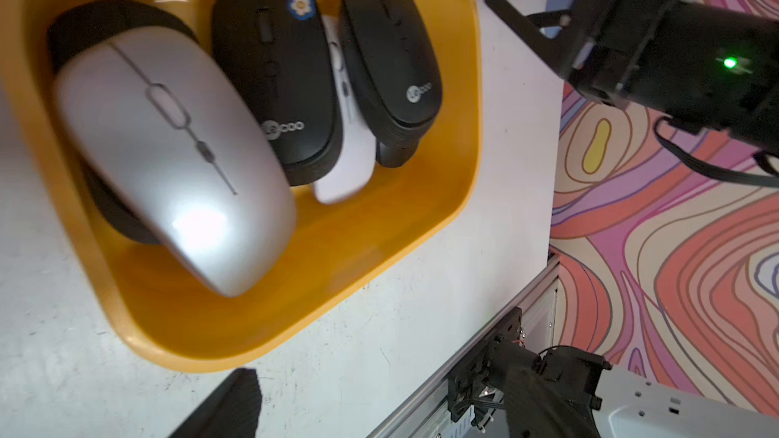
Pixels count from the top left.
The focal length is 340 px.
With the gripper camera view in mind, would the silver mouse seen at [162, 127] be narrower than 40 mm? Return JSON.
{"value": false}
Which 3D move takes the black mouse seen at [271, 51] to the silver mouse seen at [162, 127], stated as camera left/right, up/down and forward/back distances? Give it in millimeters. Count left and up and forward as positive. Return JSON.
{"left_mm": 25, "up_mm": -41, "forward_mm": -41}
